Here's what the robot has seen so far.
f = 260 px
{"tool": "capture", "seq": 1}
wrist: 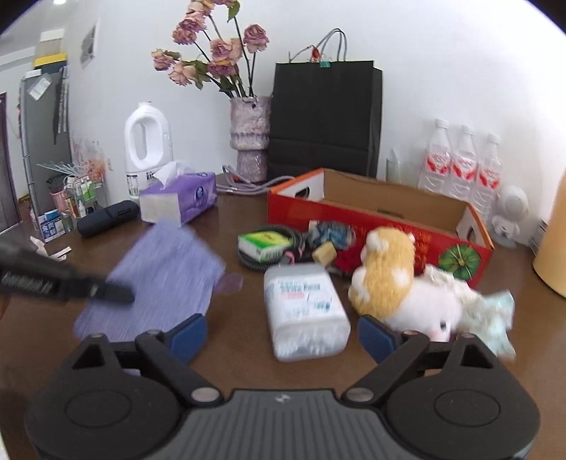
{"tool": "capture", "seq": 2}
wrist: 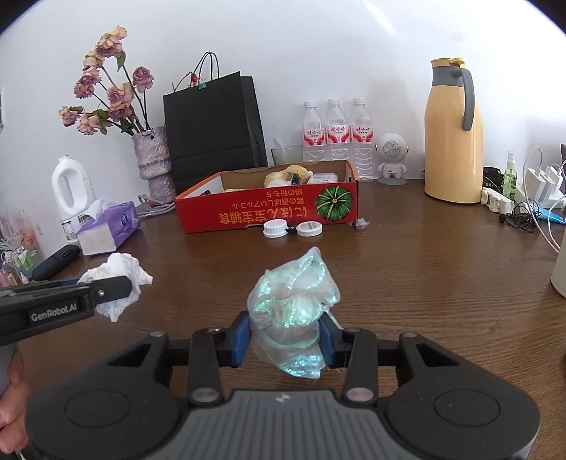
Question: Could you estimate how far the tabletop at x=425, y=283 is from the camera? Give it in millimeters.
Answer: Looks like 256 millimeters.

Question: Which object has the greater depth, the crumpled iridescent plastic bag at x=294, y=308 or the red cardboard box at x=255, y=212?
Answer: That would be the red cardboard box.

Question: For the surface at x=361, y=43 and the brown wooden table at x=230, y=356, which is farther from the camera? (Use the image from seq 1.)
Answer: The surface at x=361, y=43, I'd say.

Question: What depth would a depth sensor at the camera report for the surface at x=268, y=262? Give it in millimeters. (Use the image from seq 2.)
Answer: Somewhere near 341 millimeters.

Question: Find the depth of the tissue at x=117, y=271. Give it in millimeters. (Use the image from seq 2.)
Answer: Looks like 186 millimeters.

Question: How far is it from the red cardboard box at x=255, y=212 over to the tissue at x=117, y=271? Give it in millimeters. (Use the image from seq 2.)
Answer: That's roughly 274 millimeters.

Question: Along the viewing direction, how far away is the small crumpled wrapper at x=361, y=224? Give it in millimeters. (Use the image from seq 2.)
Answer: Looks like 385 millimeters.

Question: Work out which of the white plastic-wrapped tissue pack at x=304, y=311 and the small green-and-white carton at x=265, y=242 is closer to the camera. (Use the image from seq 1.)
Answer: Should be the white plastic-wrapped tissue pack.

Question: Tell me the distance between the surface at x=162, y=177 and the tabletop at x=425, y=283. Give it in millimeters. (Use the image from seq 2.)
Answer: Around 726 millimeters.

